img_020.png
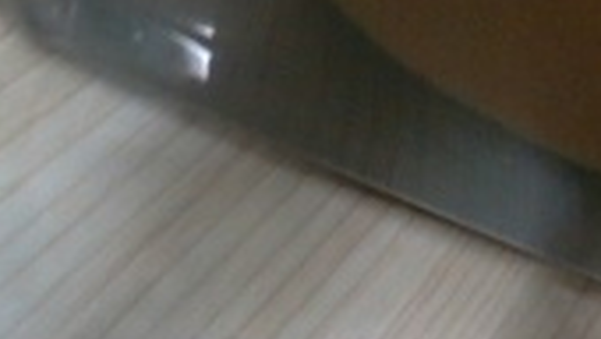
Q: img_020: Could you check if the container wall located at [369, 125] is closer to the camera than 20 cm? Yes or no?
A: Yes
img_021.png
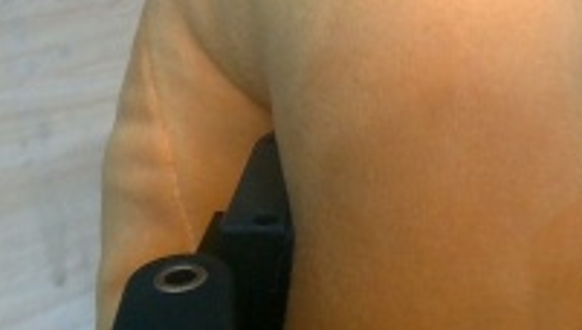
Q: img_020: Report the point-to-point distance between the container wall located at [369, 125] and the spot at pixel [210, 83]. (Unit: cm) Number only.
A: 2.7
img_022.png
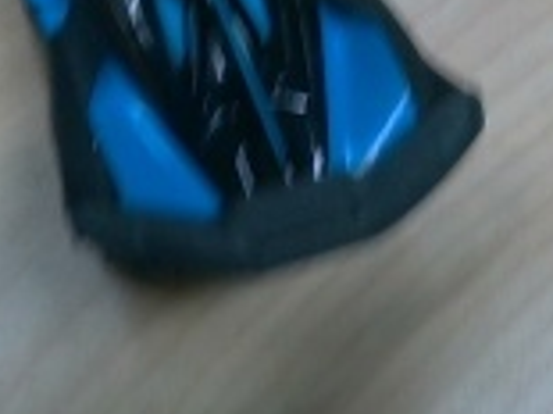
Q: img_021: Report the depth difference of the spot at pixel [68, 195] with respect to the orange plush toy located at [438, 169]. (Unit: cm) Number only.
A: 17.0
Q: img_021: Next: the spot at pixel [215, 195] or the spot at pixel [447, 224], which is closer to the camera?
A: spot at pixel [447, 224]
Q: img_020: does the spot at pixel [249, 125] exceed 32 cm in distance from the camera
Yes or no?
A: No
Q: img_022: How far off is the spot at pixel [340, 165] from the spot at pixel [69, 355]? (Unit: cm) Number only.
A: 6.1
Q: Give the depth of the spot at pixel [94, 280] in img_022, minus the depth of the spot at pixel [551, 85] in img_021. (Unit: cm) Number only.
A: 7.1
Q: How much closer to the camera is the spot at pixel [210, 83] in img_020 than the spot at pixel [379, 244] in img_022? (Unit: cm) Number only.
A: 2.3
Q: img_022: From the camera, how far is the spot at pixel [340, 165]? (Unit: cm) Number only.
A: 11.9
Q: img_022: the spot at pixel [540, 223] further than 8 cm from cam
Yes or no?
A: Yes
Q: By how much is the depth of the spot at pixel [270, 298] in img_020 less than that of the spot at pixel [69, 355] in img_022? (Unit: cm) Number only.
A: 2.2
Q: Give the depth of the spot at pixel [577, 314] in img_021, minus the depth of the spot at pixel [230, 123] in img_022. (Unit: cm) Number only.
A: -5.1
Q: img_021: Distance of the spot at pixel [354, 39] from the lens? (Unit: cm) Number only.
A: 7.6
